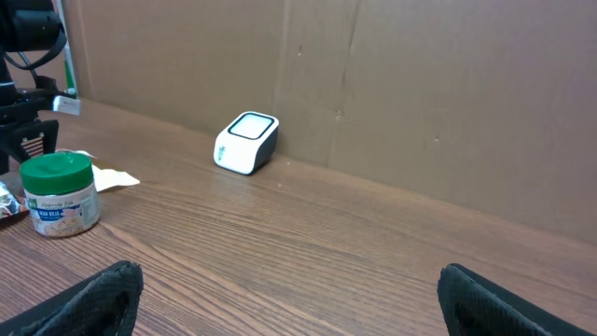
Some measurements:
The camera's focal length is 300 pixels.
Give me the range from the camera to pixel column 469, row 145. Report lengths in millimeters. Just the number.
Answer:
542
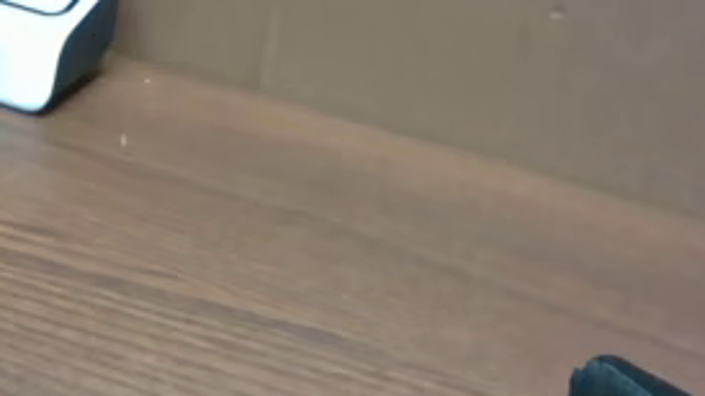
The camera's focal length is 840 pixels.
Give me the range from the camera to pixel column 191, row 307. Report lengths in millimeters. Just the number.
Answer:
414
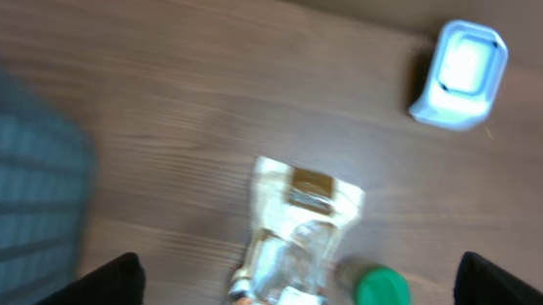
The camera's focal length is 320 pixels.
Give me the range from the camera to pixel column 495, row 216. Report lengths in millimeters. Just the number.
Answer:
468
